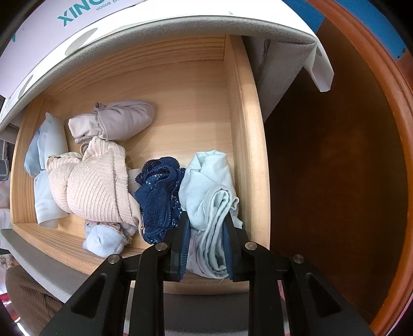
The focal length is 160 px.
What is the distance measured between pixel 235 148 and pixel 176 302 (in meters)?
0.157

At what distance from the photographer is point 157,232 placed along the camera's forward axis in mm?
128

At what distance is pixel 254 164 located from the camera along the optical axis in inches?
4.37

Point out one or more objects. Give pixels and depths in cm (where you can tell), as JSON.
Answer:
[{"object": "pale blue folded garment", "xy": [206, 186], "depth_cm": 12.2}, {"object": "taupe roll", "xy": [120, 121], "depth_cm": 14.7}, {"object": "navy lace garment", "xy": [157, 191]}, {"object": "wooden drawer", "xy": [242, 129], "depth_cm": 12.5}]

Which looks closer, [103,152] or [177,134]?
[103,152]

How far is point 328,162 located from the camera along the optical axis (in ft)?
0.585

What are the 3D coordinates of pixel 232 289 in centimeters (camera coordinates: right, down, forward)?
(2.3, 9.6, 10.8)

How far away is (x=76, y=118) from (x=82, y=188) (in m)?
0.099

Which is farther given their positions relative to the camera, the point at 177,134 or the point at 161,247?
the point at 177,134

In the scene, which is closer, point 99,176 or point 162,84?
point 99,176

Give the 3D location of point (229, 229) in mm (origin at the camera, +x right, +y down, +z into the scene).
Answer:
(15, 33, 95)

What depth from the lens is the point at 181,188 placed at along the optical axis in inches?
5.13

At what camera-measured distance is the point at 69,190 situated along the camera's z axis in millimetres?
114

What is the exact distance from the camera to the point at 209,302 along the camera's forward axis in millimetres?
98

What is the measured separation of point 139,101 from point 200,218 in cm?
16.4

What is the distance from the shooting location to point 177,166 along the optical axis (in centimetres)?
14.8

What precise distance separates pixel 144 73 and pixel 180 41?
0.080 meters

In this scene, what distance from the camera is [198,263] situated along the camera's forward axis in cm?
10.4
